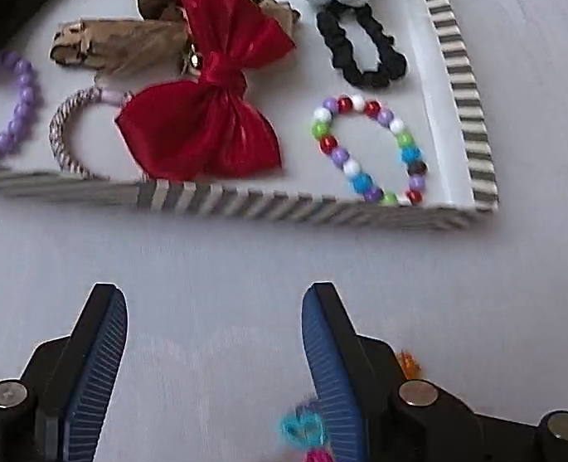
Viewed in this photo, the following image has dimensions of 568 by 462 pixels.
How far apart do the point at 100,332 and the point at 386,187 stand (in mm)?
205

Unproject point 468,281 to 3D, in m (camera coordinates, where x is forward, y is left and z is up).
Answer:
(0.279, -0.106, -0.031)

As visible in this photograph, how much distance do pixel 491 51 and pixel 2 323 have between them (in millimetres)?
369

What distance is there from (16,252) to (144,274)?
59mm

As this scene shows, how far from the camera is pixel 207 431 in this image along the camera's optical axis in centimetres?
21.0

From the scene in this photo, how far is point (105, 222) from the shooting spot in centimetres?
22.2

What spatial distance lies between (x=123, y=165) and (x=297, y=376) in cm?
12.8

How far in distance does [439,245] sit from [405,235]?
23 mm

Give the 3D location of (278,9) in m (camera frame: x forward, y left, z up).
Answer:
(0.262, 0.001, 0.121)

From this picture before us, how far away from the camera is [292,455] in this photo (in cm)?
21.9

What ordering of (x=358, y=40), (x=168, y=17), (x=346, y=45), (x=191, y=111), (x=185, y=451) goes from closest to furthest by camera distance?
(x=185, y=451) < (x=191, y=111) < (x=168, y=17) < (x=346, y=45) < (x=358, y=40)

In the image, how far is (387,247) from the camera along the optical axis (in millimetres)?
267

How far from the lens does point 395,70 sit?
289mm

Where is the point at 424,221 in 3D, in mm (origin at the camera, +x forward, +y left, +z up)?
(262, -74, 4)

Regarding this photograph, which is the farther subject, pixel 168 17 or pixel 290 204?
pixel 168 17

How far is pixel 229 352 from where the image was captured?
0.22 meters

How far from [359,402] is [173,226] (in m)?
0.17

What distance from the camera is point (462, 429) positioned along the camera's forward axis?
0.246ft

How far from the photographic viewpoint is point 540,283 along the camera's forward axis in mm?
298

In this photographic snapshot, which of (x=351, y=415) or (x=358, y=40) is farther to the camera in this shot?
(x=358, y=40)

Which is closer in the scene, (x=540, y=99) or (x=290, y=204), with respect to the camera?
(x=290, y=204)

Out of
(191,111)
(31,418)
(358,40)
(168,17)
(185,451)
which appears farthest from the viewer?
(358,40)

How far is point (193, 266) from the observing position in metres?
0.23
